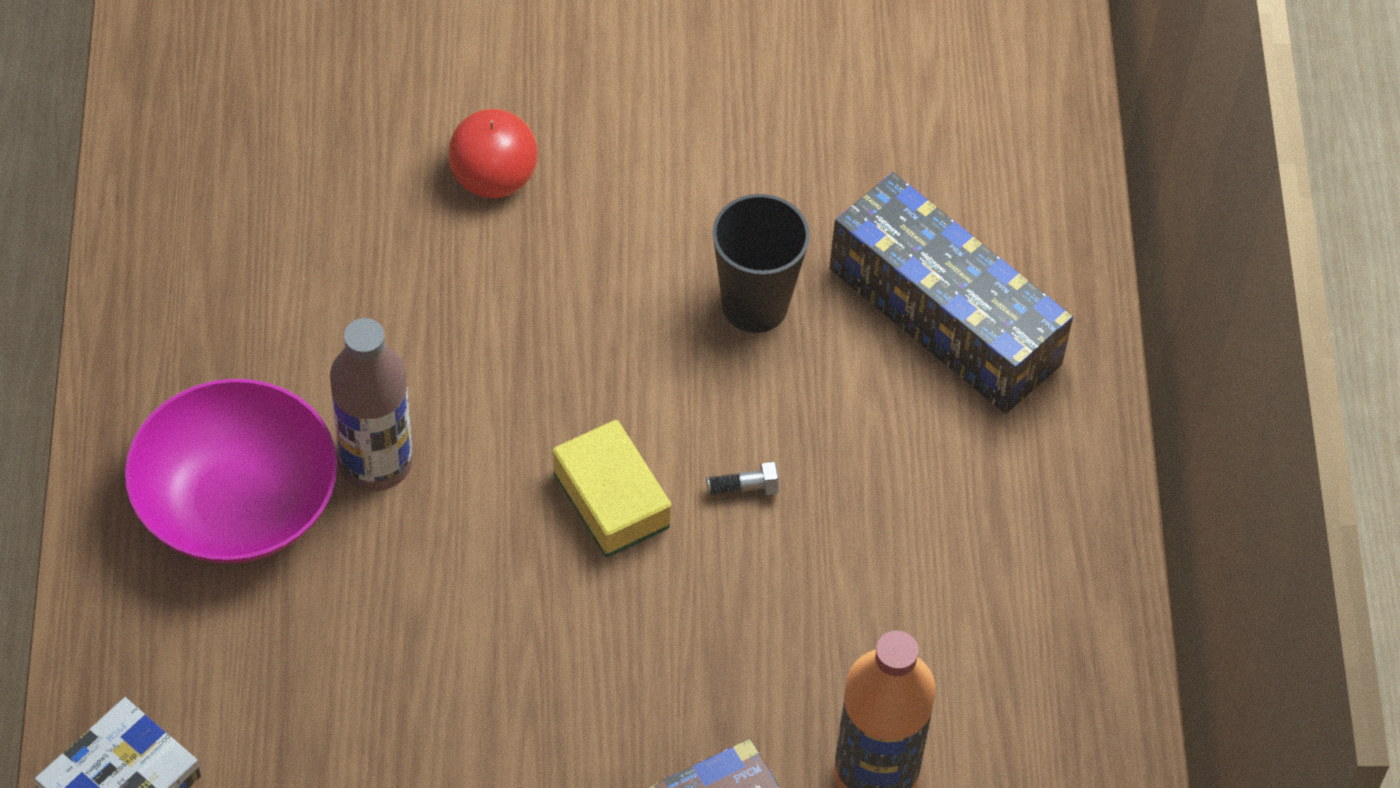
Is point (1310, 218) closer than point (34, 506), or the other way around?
point (1310, 218)

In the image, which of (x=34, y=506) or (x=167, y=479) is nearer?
(x=167, y=479)

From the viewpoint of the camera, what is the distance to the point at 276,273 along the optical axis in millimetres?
2817

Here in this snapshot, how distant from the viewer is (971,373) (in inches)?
108.89

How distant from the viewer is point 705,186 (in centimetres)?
287.8

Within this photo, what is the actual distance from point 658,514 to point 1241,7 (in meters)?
0.594

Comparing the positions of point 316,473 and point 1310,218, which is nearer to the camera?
point 1310,218

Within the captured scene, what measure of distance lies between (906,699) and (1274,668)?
26.3 cm

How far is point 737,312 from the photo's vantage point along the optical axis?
2.778 m

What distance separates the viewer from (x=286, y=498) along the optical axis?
269.8 centimetres

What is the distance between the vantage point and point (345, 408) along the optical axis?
8.575ft

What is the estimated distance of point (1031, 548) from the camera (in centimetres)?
270.1

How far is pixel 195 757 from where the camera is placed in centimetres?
258.1

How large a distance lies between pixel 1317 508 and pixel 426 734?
730 millimetres

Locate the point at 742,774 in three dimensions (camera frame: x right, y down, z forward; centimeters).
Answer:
(3.1, 27.9, 250.5)

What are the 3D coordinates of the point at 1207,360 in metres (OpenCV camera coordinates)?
(0.392, -0.026, 2.640)

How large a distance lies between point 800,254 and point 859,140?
0.736 ft
